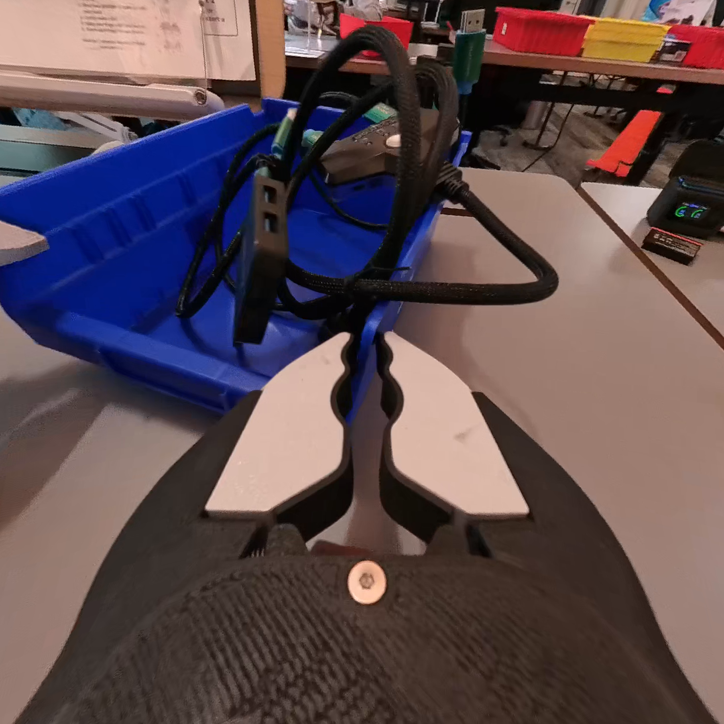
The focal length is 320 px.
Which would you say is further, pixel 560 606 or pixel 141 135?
pixel 141 135

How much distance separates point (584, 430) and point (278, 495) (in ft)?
0.719

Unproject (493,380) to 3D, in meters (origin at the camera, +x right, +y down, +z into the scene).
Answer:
(0.096, 0.013, 0.235)

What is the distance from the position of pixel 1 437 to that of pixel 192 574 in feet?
0.727

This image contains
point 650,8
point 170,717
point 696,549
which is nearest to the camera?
point 170,717

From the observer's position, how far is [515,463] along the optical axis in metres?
0.073

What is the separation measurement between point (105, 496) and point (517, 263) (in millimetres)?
383

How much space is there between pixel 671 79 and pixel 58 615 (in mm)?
2049

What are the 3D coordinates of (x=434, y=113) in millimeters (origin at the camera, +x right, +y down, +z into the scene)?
(38, -131, 167)

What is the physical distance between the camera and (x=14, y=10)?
0.929ft

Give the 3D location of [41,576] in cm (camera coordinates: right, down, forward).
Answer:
(-14.3, 9.6, 14.8)

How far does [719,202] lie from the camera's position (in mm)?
384

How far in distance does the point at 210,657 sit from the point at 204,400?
0.147 m

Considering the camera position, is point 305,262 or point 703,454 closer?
point 703,454

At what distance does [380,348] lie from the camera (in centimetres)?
12.1

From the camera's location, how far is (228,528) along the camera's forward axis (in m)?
0.062

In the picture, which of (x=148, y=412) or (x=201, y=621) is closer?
(x=201, y=621)

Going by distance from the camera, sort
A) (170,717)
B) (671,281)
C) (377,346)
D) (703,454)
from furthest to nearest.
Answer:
(671,281) → (703,454) → (377,346) → (170,717)

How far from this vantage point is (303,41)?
4.601ft

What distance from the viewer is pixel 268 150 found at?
0.324m

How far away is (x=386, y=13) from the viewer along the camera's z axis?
7.113ft

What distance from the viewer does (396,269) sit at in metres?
0.136

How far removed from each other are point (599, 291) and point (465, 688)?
37.0cm
